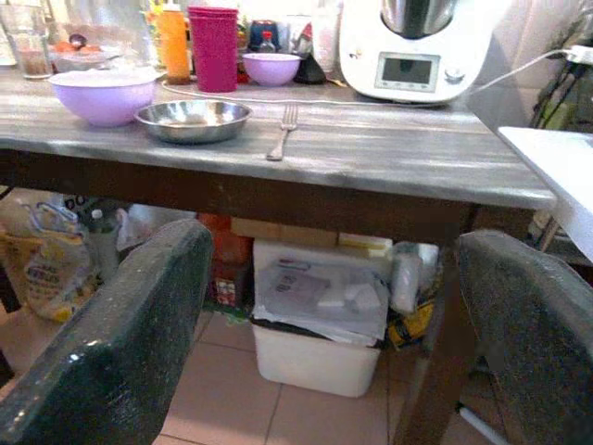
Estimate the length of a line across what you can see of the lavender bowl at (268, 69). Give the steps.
Actual span ≈ 12.3 cm
Edge pixels: (246, 69), (297, 69)
Span in pixels = 297 - 246 = 51 px
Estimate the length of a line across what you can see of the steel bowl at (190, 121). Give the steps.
Actual span ≈ 13.0 cm
Edge pixels: (143, 124), (247, 119)
Span in pixels = √((247 - 143)² + (124 - 119)²) = 104 px
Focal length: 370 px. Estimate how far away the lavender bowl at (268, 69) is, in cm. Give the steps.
Depth = focal length × actual span / span in pixels = 370 × 12.3 / 51 = 89.2 cm
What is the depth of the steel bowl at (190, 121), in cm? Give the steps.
Depth = focal length × actual span / span in pixels = 370 × 13.0 / 104 = 46.2 cm
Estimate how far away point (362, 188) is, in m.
0.419
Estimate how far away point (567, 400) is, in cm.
6.2
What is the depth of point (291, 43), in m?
0.984
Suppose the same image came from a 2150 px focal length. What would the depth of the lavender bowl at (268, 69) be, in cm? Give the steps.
Depth = focal length × actual span / span in pixels = 2150 × 12.3 / 51 = 518.5 cm
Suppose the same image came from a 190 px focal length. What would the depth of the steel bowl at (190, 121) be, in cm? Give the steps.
Depth = focal length × actual span / span in pixels = 190 × 13.0 / 104 = 23.8 cm
